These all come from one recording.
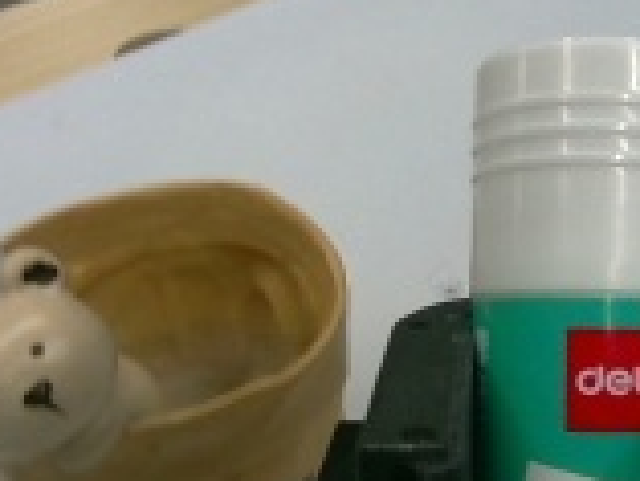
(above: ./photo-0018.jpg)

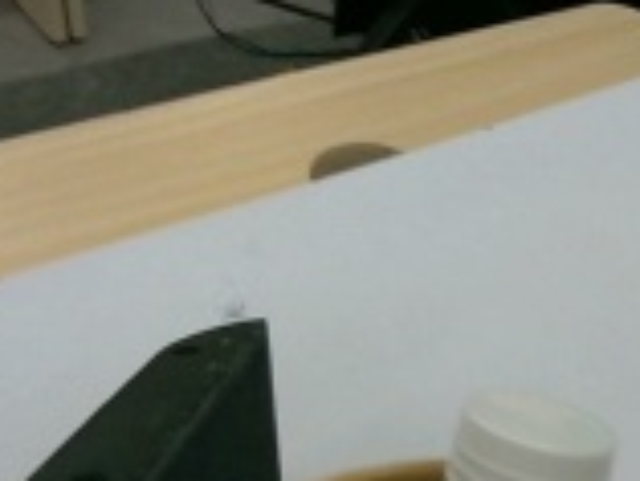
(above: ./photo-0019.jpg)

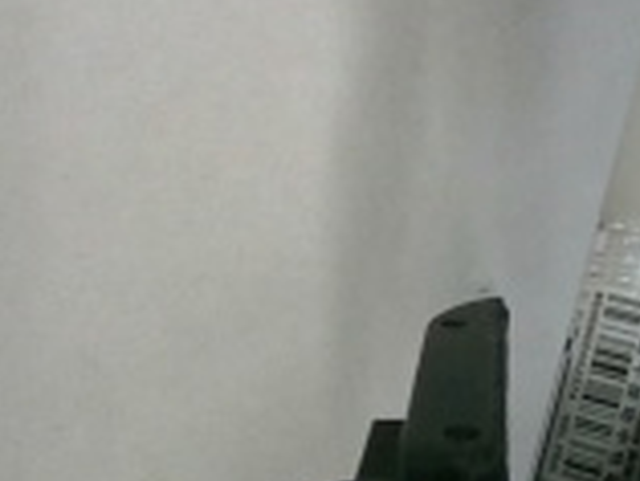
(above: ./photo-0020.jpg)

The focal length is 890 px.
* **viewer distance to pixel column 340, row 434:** 14.0 centimeters
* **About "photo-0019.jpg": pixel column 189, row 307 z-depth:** 29.2 centimeters
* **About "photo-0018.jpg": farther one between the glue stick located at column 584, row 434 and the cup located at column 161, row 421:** the cup
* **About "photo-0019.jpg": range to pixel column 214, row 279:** 30.3 centimeters
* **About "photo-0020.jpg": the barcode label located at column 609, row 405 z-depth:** 7.7 centimeters
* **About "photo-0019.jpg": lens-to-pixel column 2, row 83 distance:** 161.3 centimeters
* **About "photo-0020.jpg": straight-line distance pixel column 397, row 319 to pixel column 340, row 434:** 2.0 centimeters
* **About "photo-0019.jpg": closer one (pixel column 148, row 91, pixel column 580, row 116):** pixel column 580, row 116
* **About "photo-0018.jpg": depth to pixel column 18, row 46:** 44.5 centimeters
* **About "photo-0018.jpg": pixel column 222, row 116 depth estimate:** 36.7 centimeters
